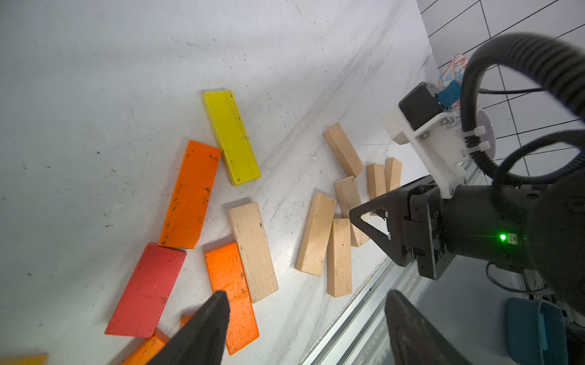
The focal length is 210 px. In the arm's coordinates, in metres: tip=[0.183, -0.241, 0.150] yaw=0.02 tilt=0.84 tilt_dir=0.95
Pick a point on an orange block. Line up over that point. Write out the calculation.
Orange block: pixel (222, 259)
Spot straight below the gripper: (232, 260)
Offset right in the image: about -0.009 m
Offset up in the image: about 0.002 m
Image right, in the arm's axes = (cos(yaw), sin(yaw)) = (cos(0.02), sin(0.02)) = (1.000, 0.020)
Image up, in the arm's axes = (-sin(yaw), cos(yaw)) = (-0.020, 1.000)
Move = offset right * image right + offset up * image up = -0.009 * (1.000, 0.020) + 0.002 * (-0.020, 1.000) = (-0.009, 0.002) m
Target = tip + move = (0.183, -0.241) + (-0.009, 0.002) = (0.174, -0.239) m
Distance to move = sqrt((-0.009)^2 + 0.002^2) = 0.009 m
Already lined up (within 0.02 m)? 0.009 < 0.02, so yes
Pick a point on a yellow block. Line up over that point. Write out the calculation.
Yellow block: pixel (222, 109)
Spot straight below the gripper: (232, 260)
Offset right in the image: about -0.018 m
Offset up in the image: about 0.136 m
Image right, in the arm's axes = (cos(yaw), sin(yaw)) = (cos(0.02), sin(0.02)) = (1.000, 0.020)
Image up, in the arm's axes = (-sin(yaw), cos(yaw)) = (-0.020, 1.000)
Move = offset right * image right + offset up * image up = -0.018 * (1.000, 0.020) + 0.136 * (-0.020, 1.000) = (-0.021, 0.136) m
Target = tip + move = (0.183, -0.241) + (-0.021, 0.136) = (0.162, -0.105) m
Distance to move = sqrt((-0.021)^2 + 0.136^2) = 0.138 m
Already lined up (within 0.02 m)? 0.138 >= 0.02, so no
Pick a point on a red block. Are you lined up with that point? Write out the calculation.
Red block: pixel (147, 292)
Spot straight below the gripper: (232, 260)
Offset right in the image: about -0.062 m
Offset up in the image: about -0.016 m
Image right, in the arm's axes = (cos(yaw), sin(yaw)) = (cos(0.02), sin(0.02)) = (1.000, 0.020)
Image up, in the arm's axes = (-sin(yaw), cos(yaw)) = (-0.020, 1.000)
Move = offset right * image right + offset up * image up = -0.062 * (1.000, 0.020) + (-0.016) * (-0.020, 1.000) = (-0.062, -0.017) m
Target = tip + move = (0.183, -0.241) + (-0.062, -0.017) = (0.121, -0.258) m
Distance to move = sqrt((-0.062)^2 + (-0.017)^2) = 0.064 m
Lined up (within 0.02 m)? 0.064 >= 0.02, so no
